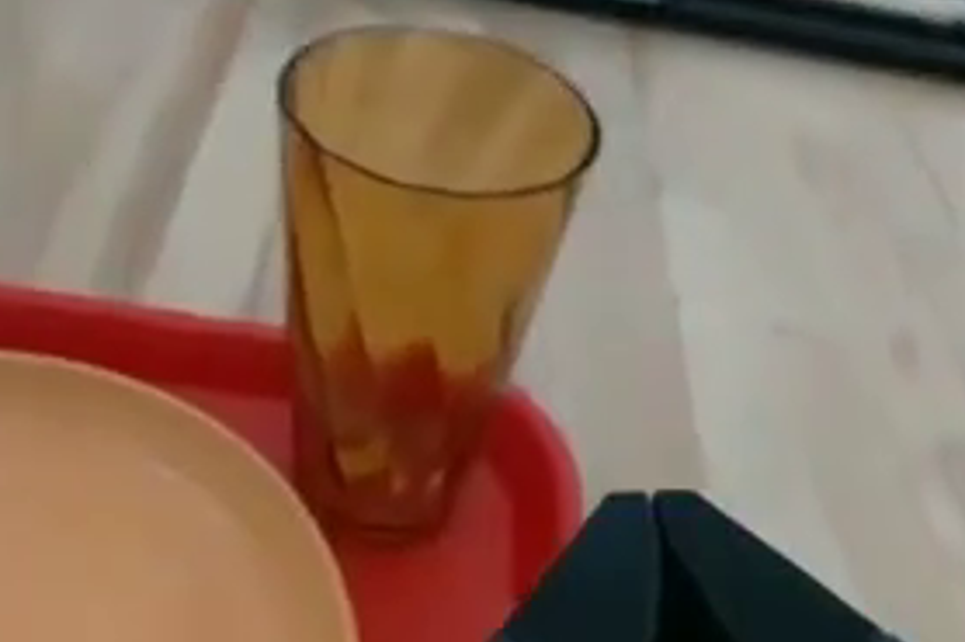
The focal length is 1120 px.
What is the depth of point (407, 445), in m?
0.347
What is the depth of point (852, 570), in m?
0.421
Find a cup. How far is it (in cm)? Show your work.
Location: (442, 130)
Opposite edges: (435, 33), (454, 490)
Size in the image = √((454 − 435)² + (490 − 33)²) = 457 px
True size ≈ 14.5 cm
Depth = focal length × true size / size in the image = 1120 × 14.5 / 457 = 35.5 cm
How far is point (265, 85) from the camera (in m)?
0.589
